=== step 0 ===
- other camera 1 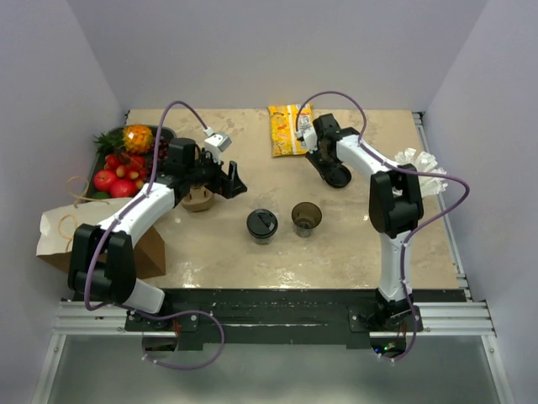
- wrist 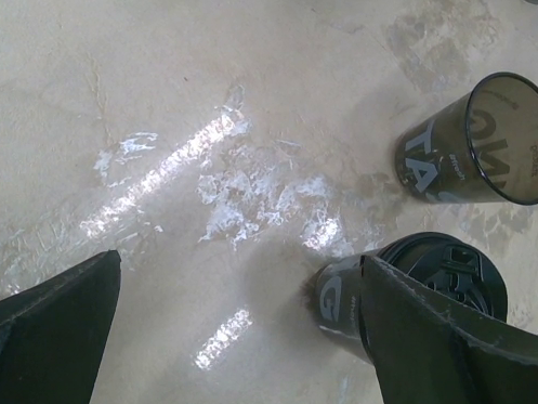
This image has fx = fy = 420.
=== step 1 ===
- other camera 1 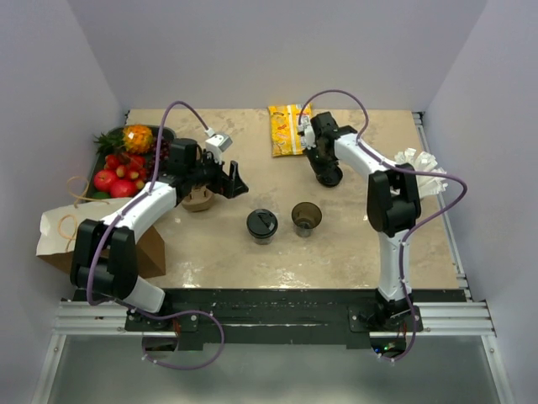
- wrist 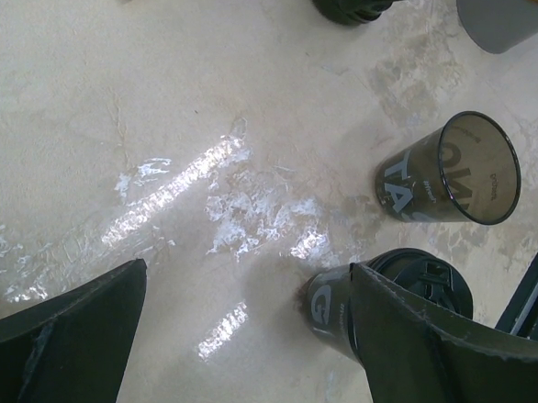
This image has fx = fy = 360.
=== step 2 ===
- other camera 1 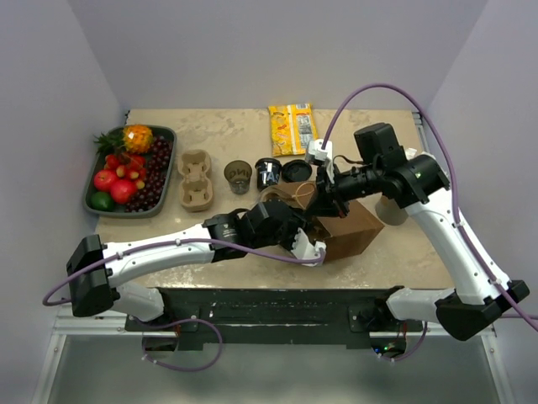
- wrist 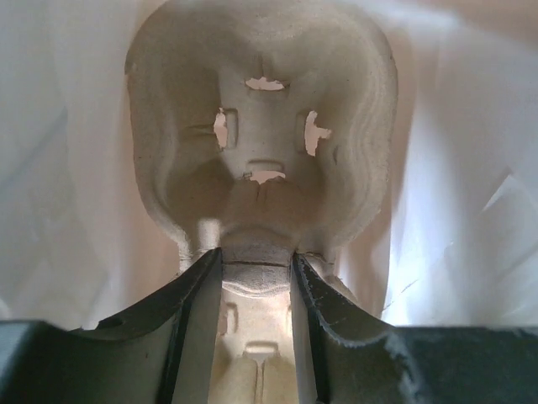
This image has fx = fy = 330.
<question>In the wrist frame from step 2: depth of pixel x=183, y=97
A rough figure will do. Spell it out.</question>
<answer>fifteen centimetres</answer>
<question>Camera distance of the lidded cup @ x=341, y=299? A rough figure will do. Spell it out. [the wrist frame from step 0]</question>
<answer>twenty-five centimetres</answer>
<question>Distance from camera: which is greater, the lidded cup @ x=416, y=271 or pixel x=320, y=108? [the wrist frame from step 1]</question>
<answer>pixel x=320, y=108</answer>
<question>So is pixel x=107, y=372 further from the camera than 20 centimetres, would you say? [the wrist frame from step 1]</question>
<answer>no</answer>
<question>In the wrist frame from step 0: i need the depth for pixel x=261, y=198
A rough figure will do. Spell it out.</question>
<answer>thirty centimetres</answer>
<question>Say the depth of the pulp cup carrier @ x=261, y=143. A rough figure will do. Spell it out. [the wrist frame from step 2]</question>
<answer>sixteen centimetres</answer>
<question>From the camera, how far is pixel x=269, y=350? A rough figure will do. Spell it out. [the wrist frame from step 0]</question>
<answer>twenty-nine centimetres</answer>
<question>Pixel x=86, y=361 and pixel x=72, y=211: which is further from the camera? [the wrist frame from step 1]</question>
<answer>pixel x=72, y=211</answer>
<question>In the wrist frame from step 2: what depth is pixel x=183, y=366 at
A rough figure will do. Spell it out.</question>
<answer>eight centimetres</answer>
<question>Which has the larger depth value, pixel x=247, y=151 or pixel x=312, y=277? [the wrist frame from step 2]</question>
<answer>pixel x=247, y=151</answer>
